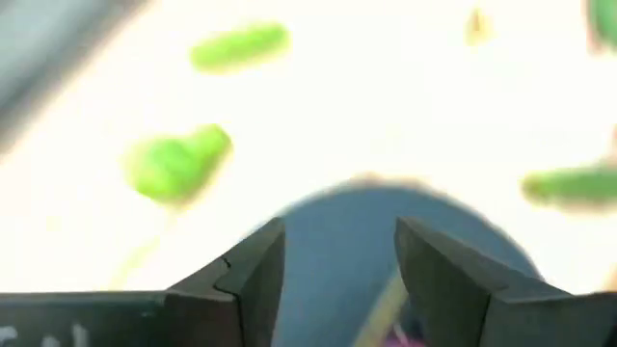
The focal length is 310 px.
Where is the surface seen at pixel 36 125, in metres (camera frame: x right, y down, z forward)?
(-0.327, -0.060, 0.367)

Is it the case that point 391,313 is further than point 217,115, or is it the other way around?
point 217,115

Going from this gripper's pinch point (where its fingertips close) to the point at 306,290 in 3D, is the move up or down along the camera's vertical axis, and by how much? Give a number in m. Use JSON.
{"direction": "down", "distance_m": 0.099}

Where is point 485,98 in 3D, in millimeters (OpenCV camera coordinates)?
(211, -95, 376)

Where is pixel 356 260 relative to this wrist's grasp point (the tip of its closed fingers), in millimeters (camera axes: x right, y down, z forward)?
(37, 70, 220)

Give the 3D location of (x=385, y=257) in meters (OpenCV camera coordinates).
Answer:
(0.078, 0.086, 0.330)

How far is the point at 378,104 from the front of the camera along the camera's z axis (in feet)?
1.231

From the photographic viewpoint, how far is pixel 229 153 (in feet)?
1.184

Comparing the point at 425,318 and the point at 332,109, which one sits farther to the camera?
the point at 332,109

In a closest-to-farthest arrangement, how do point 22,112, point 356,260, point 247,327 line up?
point 247,327 < point 356,260 < point 22,112

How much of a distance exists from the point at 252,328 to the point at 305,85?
346mm

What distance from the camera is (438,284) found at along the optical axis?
0.251ft

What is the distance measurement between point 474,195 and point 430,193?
5.0 centimetres

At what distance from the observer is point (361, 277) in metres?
0.326

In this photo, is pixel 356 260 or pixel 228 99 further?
pixel 228 99

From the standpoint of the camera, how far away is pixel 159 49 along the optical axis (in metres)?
0.394

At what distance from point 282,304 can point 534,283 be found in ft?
0.953

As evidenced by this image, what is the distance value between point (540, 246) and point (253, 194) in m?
0.318

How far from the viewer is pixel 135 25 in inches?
15.80

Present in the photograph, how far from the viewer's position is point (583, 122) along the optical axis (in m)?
0.368

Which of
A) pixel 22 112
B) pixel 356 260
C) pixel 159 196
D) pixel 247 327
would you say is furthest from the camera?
pixel 22 112

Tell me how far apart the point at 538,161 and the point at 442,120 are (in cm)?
11.8

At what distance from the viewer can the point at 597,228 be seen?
338 millimetres

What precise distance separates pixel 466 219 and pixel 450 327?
30.2 centimetres

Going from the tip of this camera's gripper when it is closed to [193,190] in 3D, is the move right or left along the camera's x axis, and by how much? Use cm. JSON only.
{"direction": "left", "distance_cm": 12.6}

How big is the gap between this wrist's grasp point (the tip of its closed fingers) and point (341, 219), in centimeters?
23.3

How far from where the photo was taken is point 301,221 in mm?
340
